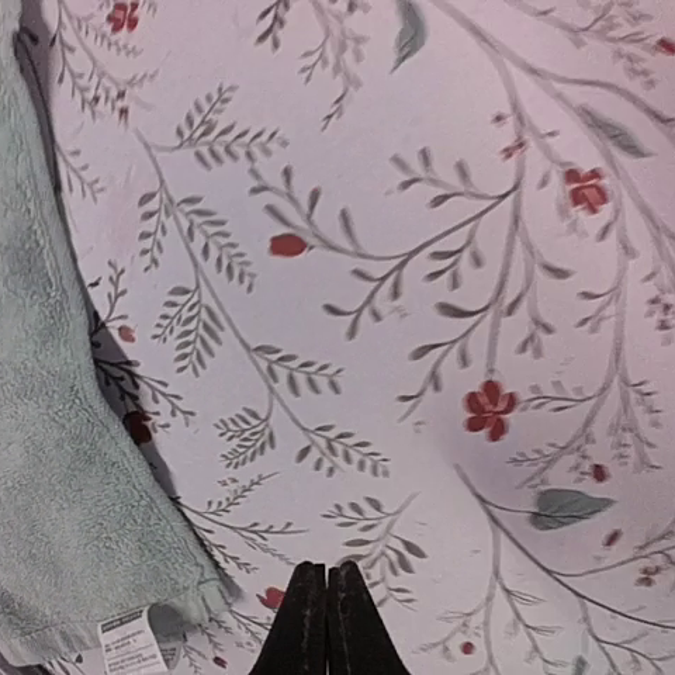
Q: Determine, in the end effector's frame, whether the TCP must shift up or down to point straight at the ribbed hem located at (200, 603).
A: Down
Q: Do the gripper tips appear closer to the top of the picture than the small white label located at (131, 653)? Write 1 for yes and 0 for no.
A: 1
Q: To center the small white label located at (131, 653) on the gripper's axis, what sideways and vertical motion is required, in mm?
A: 77 millimeters to the left and 93 millimeters down
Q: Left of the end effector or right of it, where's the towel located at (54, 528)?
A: Left
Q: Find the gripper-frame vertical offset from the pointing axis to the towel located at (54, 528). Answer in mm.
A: 56 millimeters down
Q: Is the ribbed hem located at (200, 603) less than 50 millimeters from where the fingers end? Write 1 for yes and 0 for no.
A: 0
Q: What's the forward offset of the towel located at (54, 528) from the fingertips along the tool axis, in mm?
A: 55 millimeters
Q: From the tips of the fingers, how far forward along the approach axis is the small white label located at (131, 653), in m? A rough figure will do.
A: 0.02 meters
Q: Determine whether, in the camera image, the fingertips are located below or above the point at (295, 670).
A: Above
